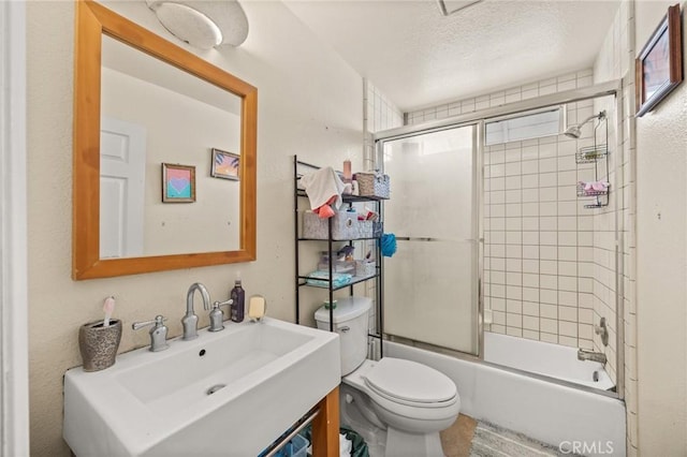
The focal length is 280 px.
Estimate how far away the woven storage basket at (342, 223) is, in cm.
147.7
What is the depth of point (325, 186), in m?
1.360
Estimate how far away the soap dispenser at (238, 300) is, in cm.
113.1
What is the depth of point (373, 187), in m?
1.644
